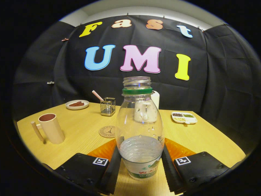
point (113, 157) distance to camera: 80 mm
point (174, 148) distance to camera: 88 mm
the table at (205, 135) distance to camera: 239 mm
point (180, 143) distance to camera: 226 mm
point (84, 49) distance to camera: 748 mm
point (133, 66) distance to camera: 704 mm
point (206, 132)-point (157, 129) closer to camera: Point (157, 129)
